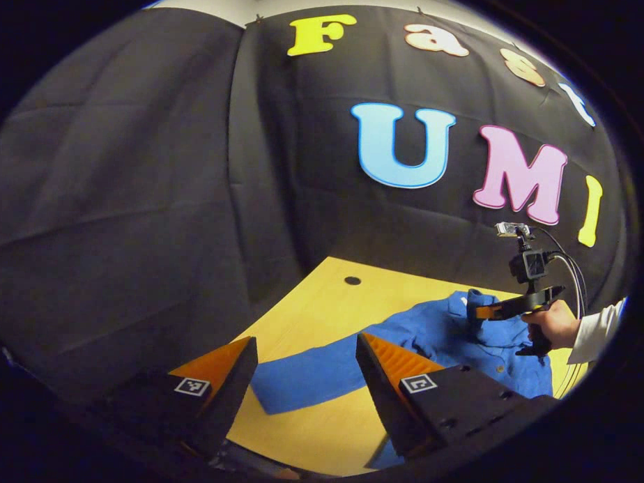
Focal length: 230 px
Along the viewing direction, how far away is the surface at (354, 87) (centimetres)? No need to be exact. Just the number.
56

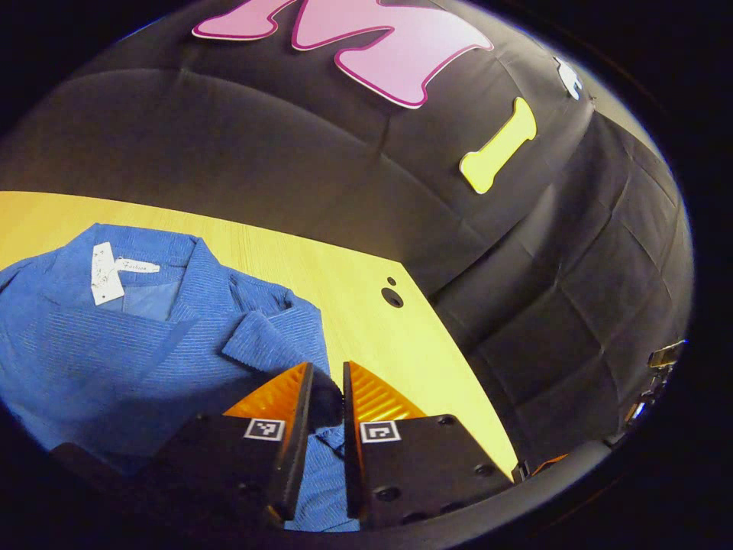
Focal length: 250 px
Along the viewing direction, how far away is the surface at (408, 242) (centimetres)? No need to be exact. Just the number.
55

